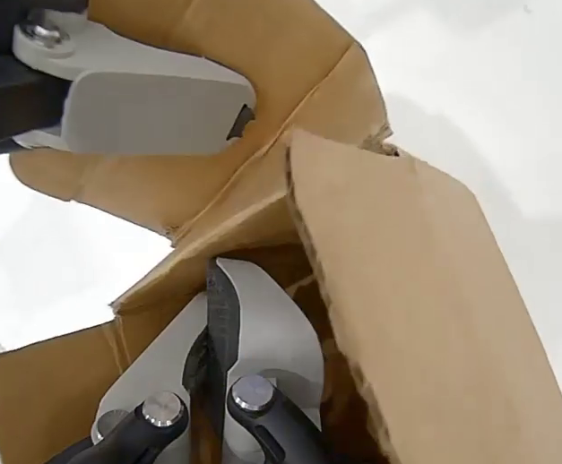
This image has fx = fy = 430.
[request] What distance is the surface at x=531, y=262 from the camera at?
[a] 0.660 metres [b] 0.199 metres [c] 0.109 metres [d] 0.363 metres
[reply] b
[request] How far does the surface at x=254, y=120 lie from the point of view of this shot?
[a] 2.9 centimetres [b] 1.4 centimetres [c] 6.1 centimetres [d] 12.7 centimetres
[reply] d
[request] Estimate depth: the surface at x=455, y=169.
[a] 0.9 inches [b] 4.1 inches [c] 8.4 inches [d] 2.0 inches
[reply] c
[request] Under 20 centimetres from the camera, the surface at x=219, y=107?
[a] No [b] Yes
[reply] b
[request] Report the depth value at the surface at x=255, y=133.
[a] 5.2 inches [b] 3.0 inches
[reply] a
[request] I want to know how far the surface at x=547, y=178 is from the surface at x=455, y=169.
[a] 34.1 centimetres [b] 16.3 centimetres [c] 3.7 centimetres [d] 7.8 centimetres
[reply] c
